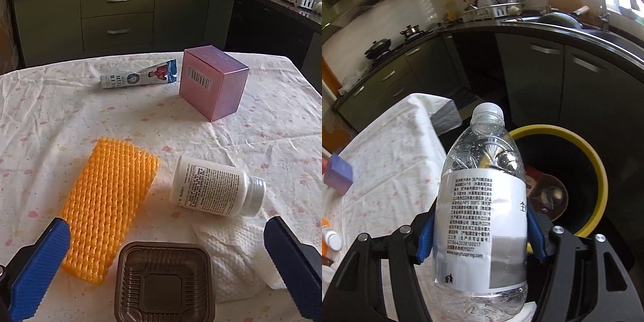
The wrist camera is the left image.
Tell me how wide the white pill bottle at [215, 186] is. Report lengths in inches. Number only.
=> 1.8
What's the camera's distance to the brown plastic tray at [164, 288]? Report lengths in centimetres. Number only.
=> 17.6
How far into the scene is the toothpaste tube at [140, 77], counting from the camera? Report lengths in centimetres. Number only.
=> 35.4
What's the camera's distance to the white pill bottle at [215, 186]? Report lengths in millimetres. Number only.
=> 199
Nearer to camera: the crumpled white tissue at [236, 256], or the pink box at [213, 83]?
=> crumpled white tissue
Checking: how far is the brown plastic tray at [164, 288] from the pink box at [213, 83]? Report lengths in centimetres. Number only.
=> 23.8
